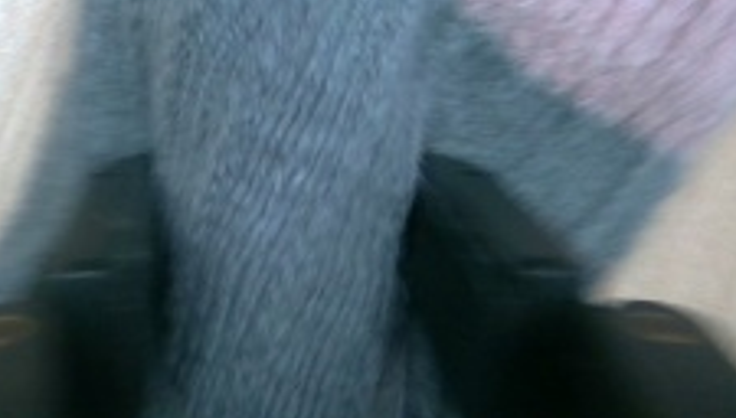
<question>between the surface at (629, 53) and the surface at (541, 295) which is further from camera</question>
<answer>the surface at (629, 53)</answer>
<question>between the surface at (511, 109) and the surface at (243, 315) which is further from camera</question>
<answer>the surface at (511, 109)</answer>
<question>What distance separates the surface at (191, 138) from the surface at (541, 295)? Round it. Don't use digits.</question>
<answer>two inches</answer>
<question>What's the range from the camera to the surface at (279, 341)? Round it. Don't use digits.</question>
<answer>three inches</answer>
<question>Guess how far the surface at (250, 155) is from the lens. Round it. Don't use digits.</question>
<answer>three inches</answer>
